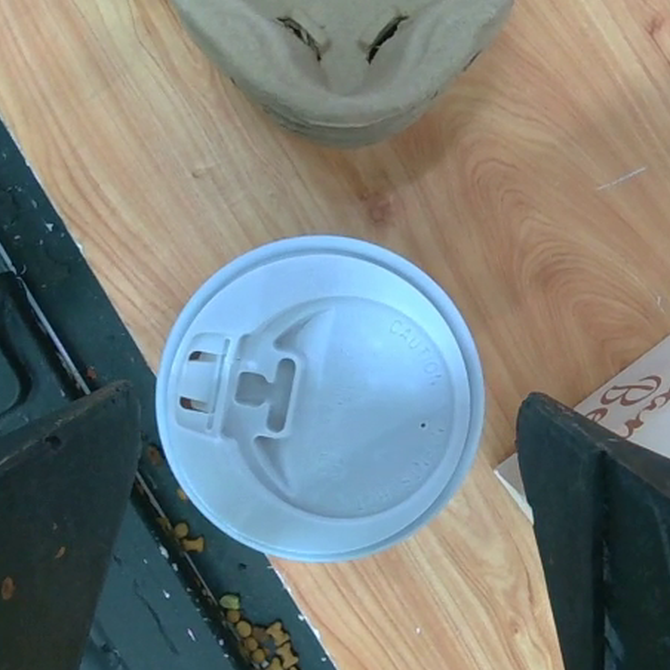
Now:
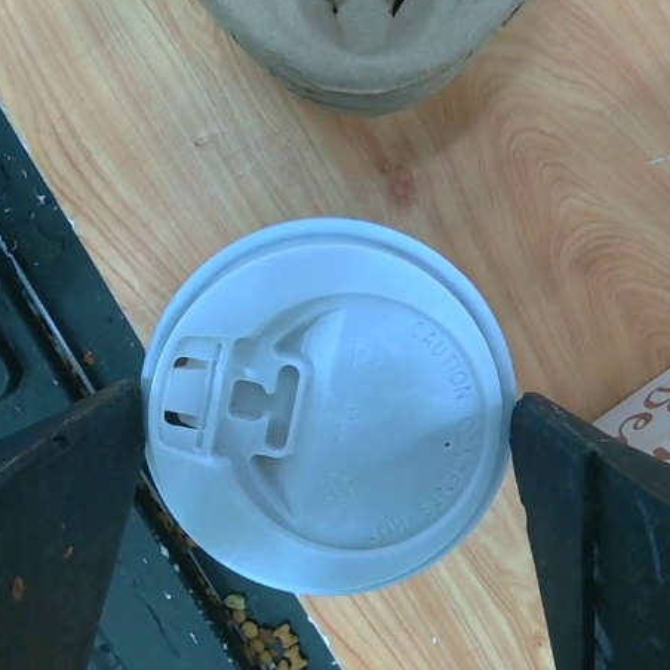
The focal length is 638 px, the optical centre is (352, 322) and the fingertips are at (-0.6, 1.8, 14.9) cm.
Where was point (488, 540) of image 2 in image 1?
[465, 532]
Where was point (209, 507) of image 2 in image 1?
[218, 481]
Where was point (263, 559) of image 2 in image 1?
[264, 526]
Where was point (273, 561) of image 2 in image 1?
[273, 528]
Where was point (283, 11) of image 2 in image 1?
[277, 58]
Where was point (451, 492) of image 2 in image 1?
[427, 467]
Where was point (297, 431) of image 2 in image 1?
[294, 415]
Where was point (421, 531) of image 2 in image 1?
[402, 501]
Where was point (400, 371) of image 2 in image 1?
[382, 362]
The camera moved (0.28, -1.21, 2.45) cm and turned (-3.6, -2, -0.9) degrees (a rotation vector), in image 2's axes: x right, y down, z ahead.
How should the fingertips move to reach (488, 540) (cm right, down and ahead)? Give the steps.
Same point in image 1: (465, 532)
Lens distortion: small
With the camera's turn undone = (465, 532) rotated by (3.6, 2, 0.9) degrees = (483, 492)
Parallax in y = 492 - 540 = -48 px
Pixels from centre = 492 - 322 = 170 px
Depth = (focal length * move down - pixels from centre * move ahead) / parallax = (638 * (-1.21) - 170 * 2.45) / (-48) = (-771.98 - 416.5) / (-48) = -1188.48 / (-48) = 24.8 cm
Right of the camera = (x - centre x) * depth / focal length = (488 - 352) * 24.8 / 638 = 5.3 cm
Down from the camera = (y - centre y) * depth / focal length = (540 - 322) * 24.8 / 638 = 8.5 cm
From the fingertips = (right, down, depth) - fingertips = (5.3, 8.5, 24.8) - (-0.6, 1.8, 14.9) = (5.9, 6.7, 9.9) cm
Between the fingers? no
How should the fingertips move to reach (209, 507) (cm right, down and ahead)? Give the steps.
Same point in image 1: (218, 481)
Lens distortion: small
With the camera's turn undone = (218, 481) rotated by (3.6, 2, 0.9) degrees = (241, 436)
Parallax in y = 436 - 507 = -71 px
Pixels from centre = 436 - 322 = 114 px
Depth = (focal length * move down - pixels from centre * move ahead) / parallax = (638 * (-1.21) - 114 * 2.45) / (-71) = (-771.98 - 279.3) / (-71) = -1051.28 / (-71) = 14.8 cm
Right of the camera = (x - centre x) * depth / focal length = (209 - 352) * 14.8 / 638 = -3.3 cm
Down from the camera = (y - centre y) * depth / focal length = (507 - 322) * 14.8 / 638 = 4.3 cm
From the fingertips = (right, down, depth) - fingertips = (-3.3, 4.3, 14.8) - (-0.6, 1.8, 14.9) = (-2.7, 2.5, -0.1) cm
Between the fingers? maybe
